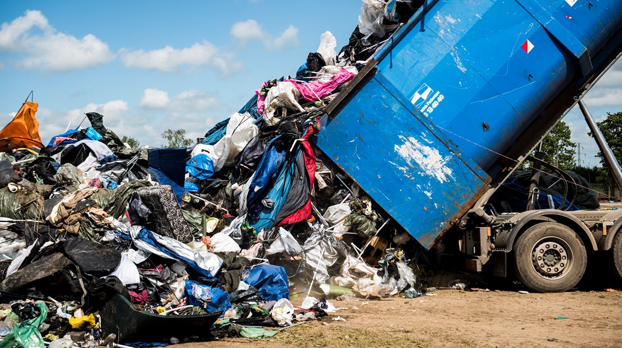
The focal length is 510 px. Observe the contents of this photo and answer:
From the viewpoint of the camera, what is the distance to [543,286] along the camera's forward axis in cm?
607

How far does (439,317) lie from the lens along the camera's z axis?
200 inches

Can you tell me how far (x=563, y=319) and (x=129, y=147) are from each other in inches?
255

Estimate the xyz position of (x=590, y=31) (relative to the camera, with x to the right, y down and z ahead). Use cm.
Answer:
(331, -169, 603)

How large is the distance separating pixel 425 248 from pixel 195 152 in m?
3.53

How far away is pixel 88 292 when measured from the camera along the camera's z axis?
14.6ft

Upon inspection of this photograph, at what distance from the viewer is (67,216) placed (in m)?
5.46

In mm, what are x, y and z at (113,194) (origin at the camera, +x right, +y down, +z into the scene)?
(-2400, 254, 6164)

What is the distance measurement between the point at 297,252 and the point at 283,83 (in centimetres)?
253

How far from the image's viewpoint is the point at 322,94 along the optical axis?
717 centimetres

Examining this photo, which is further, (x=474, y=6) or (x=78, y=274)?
(x=474, y=6)

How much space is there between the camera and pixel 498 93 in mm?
6039

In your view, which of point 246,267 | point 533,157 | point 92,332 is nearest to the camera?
point 92,332

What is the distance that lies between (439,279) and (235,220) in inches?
111

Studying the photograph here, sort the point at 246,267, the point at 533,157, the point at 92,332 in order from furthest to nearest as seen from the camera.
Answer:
1. the point at 533,157
2. the point at 246,267
3. the point at 92,332

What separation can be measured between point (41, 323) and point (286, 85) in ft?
14.1

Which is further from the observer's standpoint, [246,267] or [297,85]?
[297,85]

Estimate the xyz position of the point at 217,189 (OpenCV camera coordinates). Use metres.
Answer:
(-1.30, 0.22, 7.07)

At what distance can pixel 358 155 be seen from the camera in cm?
620

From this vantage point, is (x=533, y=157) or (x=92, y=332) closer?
(x=92, y=332)

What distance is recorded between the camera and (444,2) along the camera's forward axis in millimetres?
6102

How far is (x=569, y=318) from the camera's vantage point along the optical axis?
4.96m

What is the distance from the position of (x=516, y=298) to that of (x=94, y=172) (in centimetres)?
578
